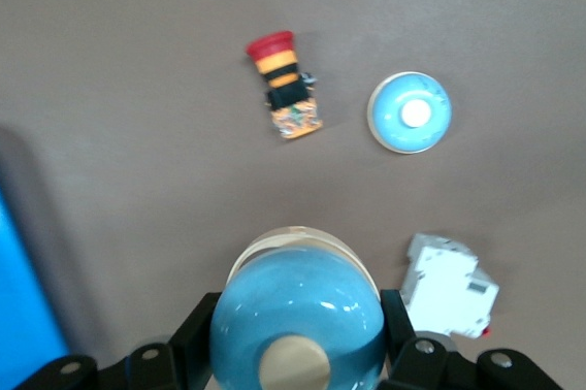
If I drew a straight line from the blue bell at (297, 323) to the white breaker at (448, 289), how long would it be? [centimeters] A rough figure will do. 22 cm
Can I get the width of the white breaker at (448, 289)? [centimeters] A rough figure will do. 7 cm
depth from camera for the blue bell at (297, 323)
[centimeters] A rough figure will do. 12 cm
